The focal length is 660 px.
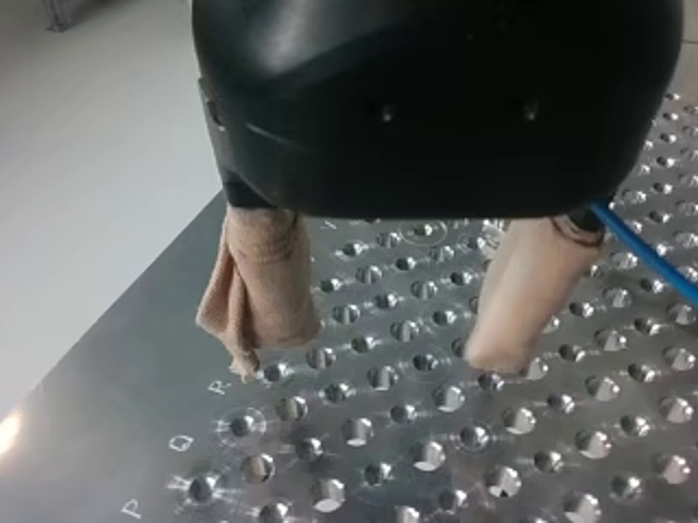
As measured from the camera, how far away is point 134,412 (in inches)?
7.12

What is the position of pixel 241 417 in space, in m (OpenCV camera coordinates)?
(-0.029, 0.043, 0.180)

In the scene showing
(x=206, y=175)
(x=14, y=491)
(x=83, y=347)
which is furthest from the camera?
(x=206, y=175)

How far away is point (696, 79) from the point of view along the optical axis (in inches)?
12.85

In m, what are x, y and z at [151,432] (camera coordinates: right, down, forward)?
(-0.052, 0.046, 0.176)

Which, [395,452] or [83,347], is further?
[83,347]

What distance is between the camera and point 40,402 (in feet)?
0.605

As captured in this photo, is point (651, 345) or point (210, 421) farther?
point (651, 345)

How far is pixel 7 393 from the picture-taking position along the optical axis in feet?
0.620

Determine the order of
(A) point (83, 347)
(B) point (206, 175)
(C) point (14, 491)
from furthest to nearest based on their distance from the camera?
(B) point (206, 175)
(A) point (83, 347)
(C) point (14, 491)

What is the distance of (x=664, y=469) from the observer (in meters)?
0.168

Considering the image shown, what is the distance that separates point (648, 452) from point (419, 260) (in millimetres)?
93

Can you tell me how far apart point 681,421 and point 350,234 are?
121 millimetres

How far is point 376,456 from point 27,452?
0.296 feet

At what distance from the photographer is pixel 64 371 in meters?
0.192

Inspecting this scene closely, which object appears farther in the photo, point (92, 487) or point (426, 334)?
point (426, 334)

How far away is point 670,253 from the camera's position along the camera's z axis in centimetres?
23.2

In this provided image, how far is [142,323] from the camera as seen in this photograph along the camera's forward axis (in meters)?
0.206

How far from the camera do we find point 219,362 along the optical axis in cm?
19.4

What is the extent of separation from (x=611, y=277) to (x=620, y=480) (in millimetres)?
78

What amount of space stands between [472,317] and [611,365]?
0.142 ft

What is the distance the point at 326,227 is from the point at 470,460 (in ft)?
0.341

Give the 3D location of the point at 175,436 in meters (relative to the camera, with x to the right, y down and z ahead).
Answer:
(-0.046, 0.046, 0.175)
